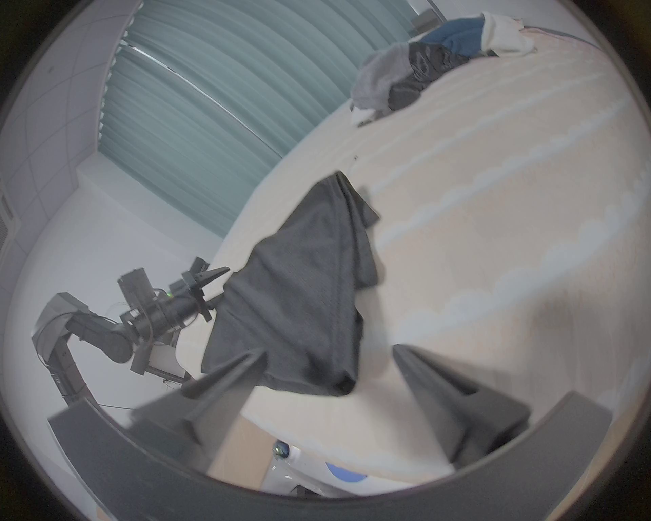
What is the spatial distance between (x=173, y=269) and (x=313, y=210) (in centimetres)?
279.9

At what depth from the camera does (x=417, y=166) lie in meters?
0.150

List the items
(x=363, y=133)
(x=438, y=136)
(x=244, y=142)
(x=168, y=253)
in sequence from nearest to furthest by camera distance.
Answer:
(x=438, y=136) < (x=363, y=133) < (x=244, y=142) < (x=168, y=253)

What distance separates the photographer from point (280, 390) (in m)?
0.129

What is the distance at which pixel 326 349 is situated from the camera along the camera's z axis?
118 mm

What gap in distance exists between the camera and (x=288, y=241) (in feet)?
0.705

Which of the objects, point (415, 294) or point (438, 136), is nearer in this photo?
point (415, 294)

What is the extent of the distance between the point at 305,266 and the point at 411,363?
127 millimetres

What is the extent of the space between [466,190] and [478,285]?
7.3 cm

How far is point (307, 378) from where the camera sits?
4.51 inches

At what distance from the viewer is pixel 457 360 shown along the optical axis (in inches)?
2.54

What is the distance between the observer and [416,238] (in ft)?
0.380

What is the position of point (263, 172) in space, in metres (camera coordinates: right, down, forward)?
(-0.635, -0.900, 1.620)

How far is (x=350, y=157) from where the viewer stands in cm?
27.7

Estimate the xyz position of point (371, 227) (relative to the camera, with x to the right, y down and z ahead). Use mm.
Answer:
(42, -30, 156)

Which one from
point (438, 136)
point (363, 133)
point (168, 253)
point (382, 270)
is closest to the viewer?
point (382, 270)

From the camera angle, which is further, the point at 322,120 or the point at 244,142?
the point at 244,142

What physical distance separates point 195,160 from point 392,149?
2.170 m

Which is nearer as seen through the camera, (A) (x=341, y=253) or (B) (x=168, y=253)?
(A) (x=341, y=253)

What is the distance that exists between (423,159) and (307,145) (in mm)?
803

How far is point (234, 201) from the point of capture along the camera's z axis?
190.5 centimetres

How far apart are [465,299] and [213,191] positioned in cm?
236.4

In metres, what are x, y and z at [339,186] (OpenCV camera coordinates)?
(0.015, -0.080, 0.181)
